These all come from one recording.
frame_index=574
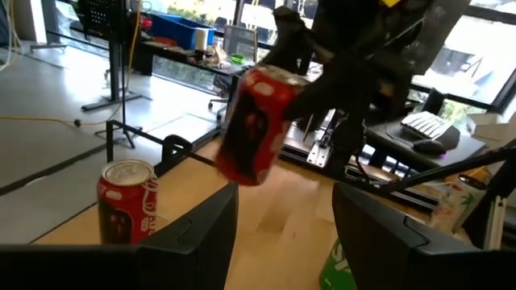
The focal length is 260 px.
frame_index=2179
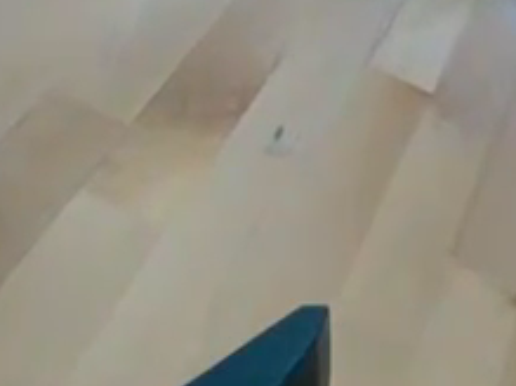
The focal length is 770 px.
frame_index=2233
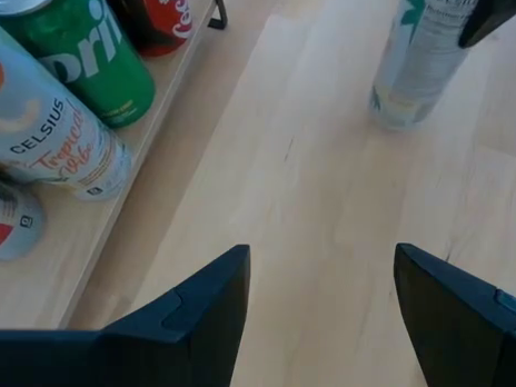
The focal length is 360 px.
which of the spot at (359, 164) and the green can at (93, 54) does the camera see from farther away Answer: the spot at (359, 164)
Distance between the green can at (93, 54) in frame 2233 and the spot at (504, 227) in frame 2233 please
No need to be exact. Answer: approx. 35cm
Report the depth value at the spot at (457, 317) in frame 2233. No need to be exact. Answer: approx. 7cm
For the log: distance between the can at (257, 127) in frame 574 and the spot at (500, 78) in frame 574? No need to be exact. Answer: approx. 364cm
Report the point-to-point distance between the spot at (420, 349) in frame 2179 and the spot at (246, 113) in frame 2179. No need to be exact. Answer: approx. 17cm
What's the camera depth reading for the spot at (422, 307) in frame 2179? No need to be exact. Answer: approx. 39cm
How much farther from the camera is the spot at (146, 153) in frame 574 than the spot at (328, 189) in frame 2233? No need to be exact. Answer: 185cm
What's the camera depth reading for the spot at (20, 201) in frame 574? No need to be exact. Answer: approx. 146cm
